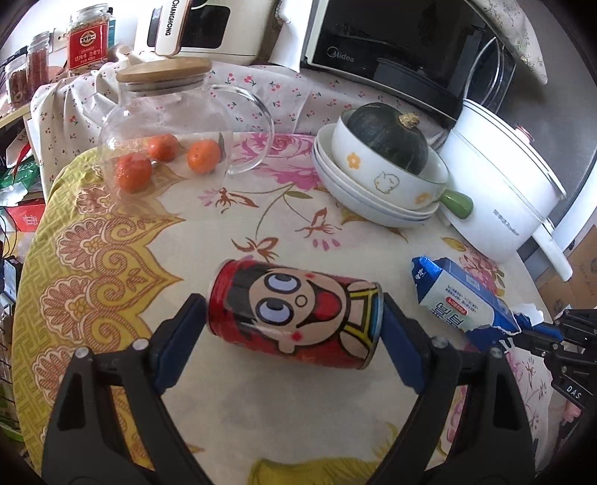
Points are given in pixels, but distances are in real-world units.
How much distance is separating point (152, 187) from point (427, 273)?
26.9cm

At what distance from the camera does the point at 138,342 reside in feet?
0.222

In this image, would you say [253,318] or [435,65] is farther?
[435,65]

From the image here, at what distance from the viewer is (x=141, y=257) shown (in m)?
0.154

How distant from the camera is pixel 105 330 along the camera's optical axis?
0.358 ft

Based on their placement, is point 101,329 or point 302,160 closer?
point 101,329

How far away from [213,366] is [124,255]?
112 millimetres

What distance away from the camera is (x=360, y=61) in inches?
9.28

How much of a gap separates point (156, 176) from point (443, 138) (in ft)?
1.784

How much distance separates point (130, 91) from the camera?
115mm

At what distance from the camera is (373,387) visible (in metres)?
0.128

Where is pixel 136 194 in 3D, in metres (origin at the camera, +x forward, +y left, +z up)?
(0.192, 0.153, 0.040)

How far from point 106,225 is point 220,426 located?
7.34 inches

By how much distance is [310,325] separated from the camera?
0.096m

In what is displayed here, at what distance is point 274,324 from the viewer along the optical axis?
9.8cm

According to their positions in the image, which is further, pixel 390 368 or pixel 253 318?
pixel 390 368

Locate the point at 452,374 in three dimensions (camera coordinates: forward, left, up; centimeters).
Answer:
(5.0, -5.4, -4.6)
